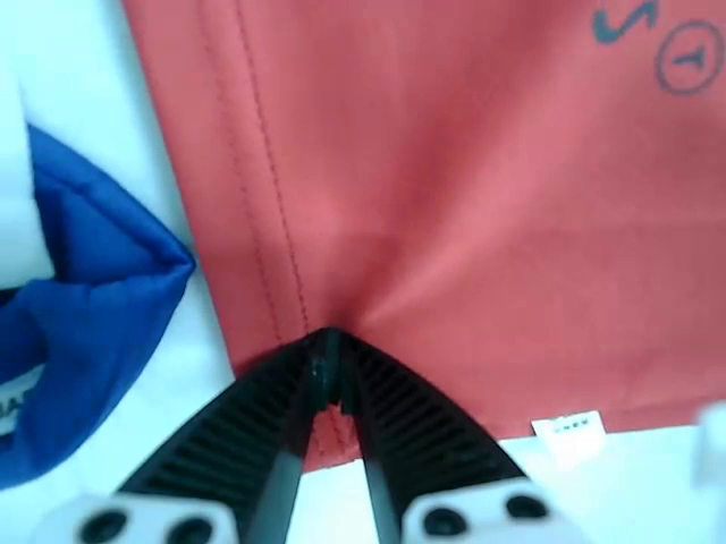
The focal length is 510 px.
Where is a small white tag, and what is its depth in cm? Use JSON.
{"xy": [573, 439], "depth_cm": 14.0}
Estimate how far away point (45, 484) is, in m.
0.137
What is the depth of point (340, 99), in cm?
9.8
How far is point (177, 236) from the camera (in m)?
0.108
